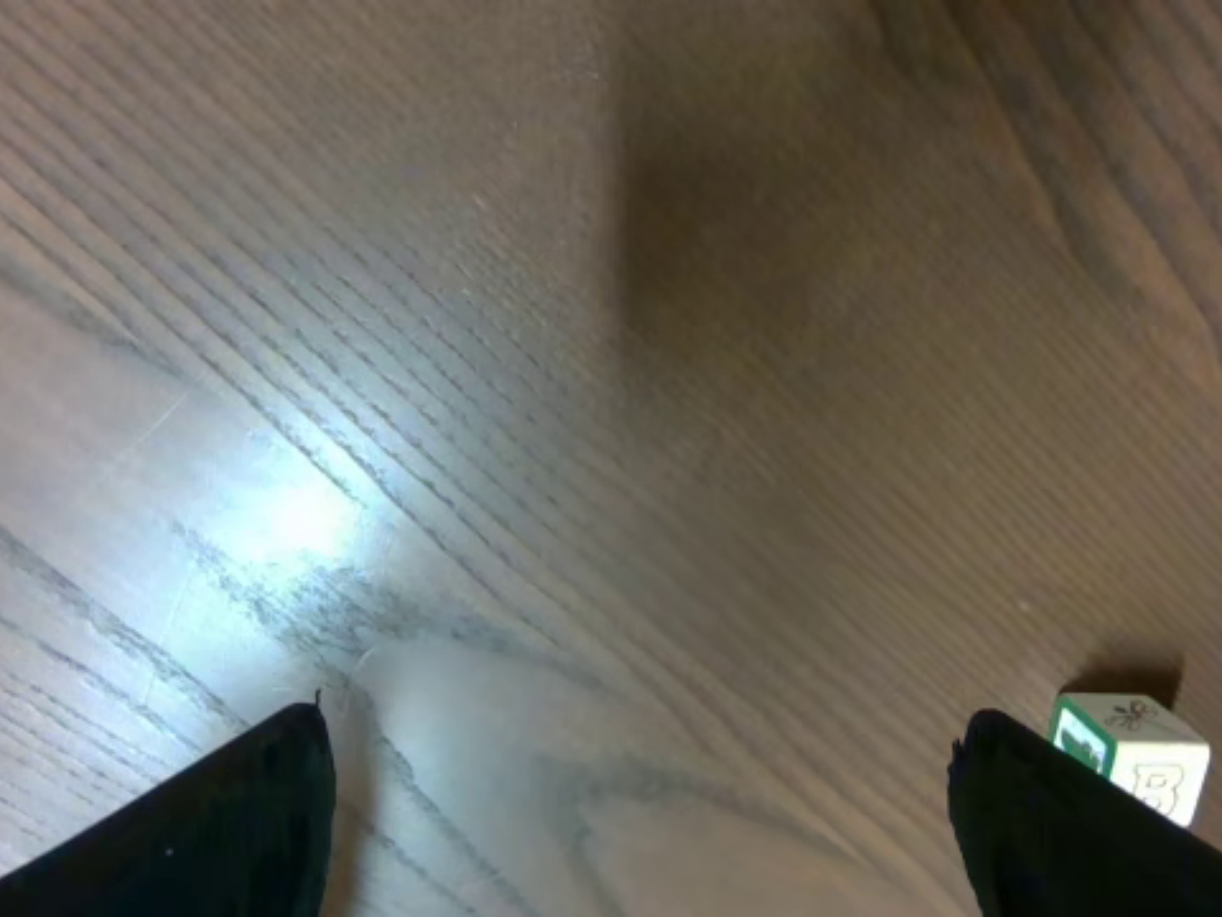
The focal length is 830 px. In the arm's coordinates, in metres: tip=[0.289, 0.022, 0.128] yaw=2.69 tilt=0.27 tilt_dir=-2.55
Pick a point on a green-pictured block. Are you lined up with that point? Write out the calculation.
Green-pictured block: at (1136, 755)
Going straight down, the gripper lands at: (573, 471)
Error right in the picture ≈ 0.159 m
Error up in the picture ≈ -0.081 m
Picture right, in the arm's axes = (cos(yaw), sin(yaw)) = (cos(2.69), sin(2.69)) = (-0.900, 0.436)
Picture up, in the arm's axes = (-sin(yaw), cos(yaw)) = (-0.436, -0.900)
Move = error right * picture right + error up * picture up = 0.159 * (-0.900, 0.436) + (-0.081) * (-0.436, -0.900) = (-0.108, 0.142) m
New position = tip + move = (0.289, 0.022) + (-0.108, 0.142) = (0.181, 0.164) m
Distance to move = sqrt((-0.108)^2 + 0.142^2) = 0.178 m
Lined up (within 0.02 m)? 0.178 >= 0.02, so no
